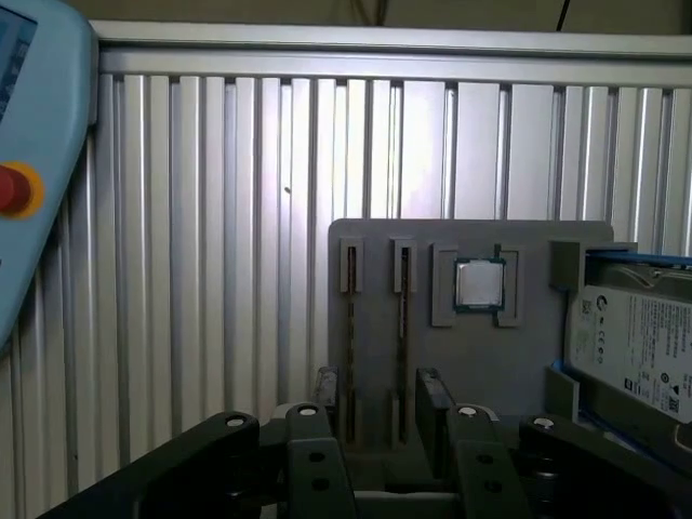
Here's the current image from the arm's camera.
Let me know the depth of the teach pendant near column 32, row 162. [millimetres] Return JSON. Answer: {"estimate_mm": 272}
Would you say pixel column 77, row 287 lies more than 100 mm from where the camera is? Return JSON. Answer: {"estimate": true}
From this vantage point, how far off is the grey holder near column 530, row 358 (millimetres)? Return JSON. Answer: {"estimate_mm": 312}
Distance of the silver processor chip near column 478, row 283 from the lens (millimetres)? Return JSON. Answer: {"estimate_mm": 296}
What's the range from the camera to the thin dark strip near column 402, row 325 (millimetres)? Return JSON. Answer: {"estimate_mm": 306}
What's the straight distance from the teach pendant near column 32, row 162 over to the thin dark strip near column 402, row 325 (millimetres)? Return JSON. Answer: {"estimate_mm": 268}
I want to know how far pixel column 204, row 235 is from the camera. [millimetres] Return JSON. Answer: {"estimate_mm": 310}
